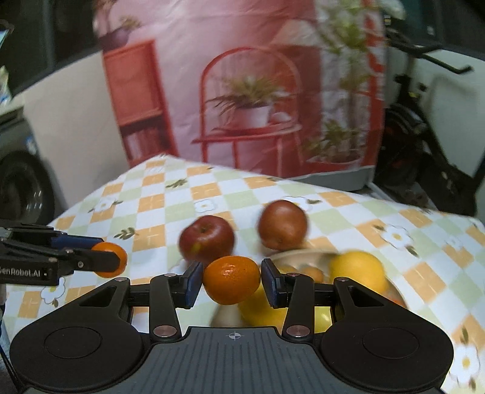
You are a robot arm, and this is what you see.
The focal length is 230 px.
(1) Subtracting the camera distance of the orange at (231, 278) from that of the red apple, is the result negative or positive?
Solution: Positive.
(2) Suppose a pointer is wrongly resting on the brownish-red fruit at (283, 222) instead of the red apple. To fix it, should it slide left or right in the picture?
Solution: Left.
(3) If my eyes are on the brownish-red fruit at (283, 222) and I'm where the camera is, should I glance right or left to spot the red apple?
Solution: Left.
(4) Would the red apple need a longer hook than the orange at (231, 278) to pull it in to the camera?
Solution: Yes.
